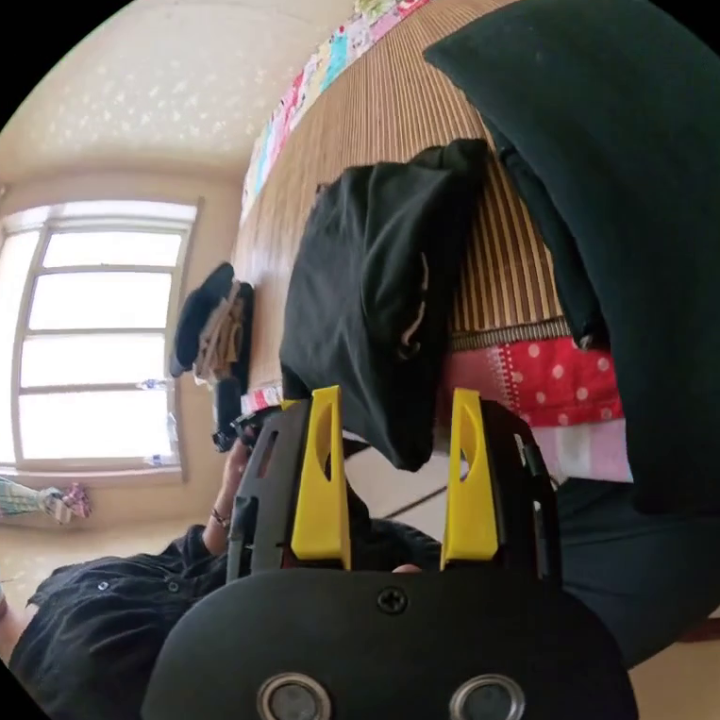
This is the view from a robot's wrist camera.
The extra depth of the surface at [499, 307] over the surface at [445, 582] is 5.2 inches.
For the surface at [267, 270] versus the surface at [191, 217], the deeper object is the surface at [191, 217].
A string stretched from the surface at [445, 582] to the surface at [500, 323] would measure 6.8 inches.
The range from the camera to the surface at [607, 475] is 4.6 inches.
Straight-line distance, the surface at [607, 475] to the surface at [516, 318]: 5.1 inches.
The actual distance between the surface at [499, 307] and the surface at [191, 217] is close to 110.5 inches.
